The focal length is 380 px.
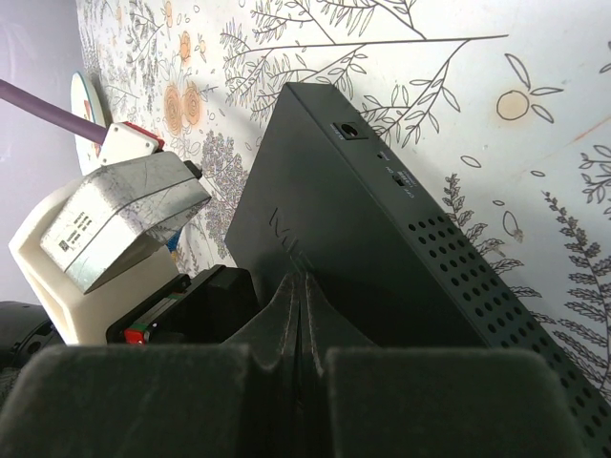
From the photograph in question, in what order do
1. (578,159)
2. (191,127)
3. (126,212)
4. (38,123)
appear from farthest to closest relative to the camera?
(38,123) > (191,127) > (126,212) > (578,159)

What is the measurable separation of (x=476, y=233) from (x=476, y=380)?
0.094 m

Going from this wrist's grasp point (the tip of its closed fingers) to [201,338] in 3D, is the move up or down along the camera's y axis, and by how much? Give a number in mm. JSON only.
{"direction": "down", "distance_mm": 28}

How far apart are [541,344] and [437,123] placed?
0.072 metres

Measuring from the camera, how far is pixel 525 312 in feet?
0.352

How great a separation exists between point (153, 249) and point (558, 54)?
0.143m

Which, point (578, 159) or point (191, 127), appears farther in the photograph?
point (191, 127)

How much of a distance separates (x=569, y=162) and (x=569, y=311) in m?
0.040

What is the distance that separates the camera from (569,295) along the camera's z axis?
0.327 ft

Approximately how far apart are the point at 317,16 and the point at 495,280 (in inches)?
4.86

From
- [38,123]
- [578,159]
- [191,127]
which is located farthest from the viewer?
[38,123]

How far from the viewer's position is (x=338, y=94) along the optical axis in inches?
5.84

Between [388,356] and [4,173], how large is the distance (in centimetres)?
75.2

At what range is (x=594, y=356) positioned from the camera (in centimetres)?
9.8

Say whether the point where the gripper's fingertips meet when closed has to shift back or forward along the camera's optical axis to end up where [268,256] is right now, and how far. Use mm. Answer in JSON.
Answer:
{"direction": "forward", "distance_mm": 23}

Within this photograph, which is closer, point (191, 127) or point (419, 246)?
point (419, 246)

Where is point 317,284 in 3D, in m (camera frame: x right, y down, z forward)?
(0.004, 0.018, 0.132)

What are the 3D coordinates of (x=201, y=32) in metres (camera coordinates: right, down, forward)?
(-0.066, -0.128, 0.237)

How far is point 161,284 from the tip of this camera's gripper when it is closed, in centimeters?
6.4

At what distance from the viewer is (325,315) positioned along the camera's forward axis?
0.328ft

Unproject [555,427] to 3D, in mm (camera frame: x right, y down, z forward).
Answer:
(20, 16, 30)

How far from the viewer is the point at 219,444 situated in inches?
1.17

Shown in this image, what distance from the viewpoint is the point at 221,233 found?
0.883 feet

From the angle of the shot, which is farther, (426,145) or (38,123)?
(38,123)

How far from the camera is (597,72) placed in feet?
0.284

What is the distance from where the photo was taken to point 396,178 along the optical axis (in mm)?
126

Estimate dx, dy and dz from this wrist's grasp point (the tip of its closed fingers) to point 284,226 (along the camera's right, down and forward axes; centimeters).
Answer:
(-0.8, -2.2, 0.9)
